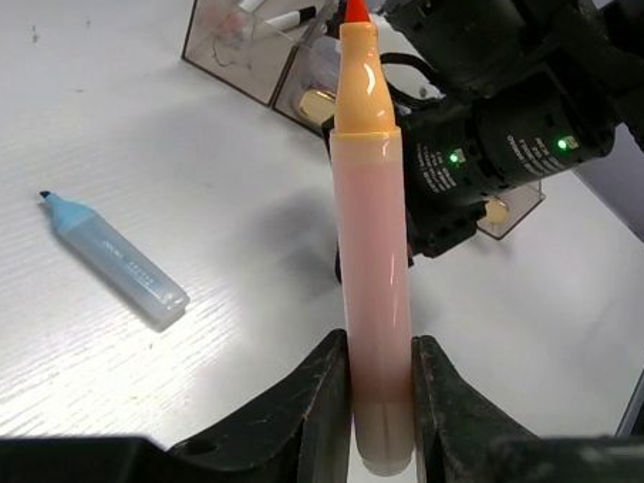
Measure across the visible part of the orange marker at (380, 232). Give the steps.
Actual size ≈ 1.4 cm
Opposite edges: (339, 234), (406, 231)
Size in pixels = sqrt((406 - 339)^2 + (234 - 231)^2) = 67 px
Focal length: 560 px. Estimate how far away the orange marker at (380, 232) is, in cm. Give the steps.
Distance from the camera = focal length * actual size / size in pixels = 560 * 1.4 / 67 = 11.7 cm
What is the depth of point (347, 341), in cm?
12.9
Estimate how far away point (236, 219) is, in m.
0.383
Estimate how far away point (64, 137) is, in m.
0.348
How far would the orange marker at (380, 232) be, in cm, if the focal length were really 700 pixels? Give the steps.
Distance from the camera = focal length * actual size / size in pixels = 700 * 1.4 / 67 = 14.6 cm
